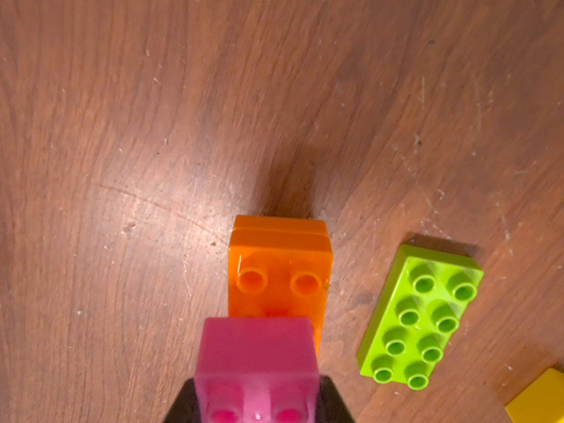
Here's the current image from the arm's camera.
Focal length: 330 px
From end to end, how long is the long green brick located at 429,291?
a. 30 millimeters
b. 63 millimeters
b.
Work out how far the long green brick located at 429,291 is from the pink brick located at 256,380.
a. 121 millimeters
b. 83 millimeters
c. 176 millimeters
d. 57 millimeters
b.
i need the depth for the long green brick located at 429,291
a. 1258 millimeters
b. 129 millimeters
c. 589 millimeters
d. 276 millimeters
b.
